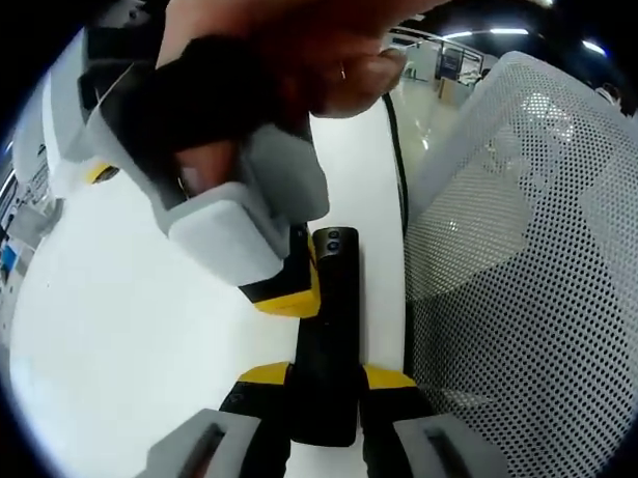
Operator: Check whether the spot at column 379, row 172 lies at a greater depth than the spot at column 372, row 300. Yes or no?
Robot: yes
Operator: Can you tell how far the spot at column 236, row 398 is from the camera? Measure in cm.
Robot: 6.4
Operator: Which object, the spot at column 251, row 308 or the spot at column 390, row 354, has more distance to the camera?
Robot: spot at column 251, row 308
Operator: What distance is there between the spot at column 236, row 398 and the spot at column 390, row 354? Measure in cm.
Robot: 9.9
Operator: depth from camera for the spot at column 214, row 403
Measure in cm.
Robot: 10.3
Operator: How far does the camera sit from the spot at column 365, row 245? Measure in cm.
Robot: 17.7
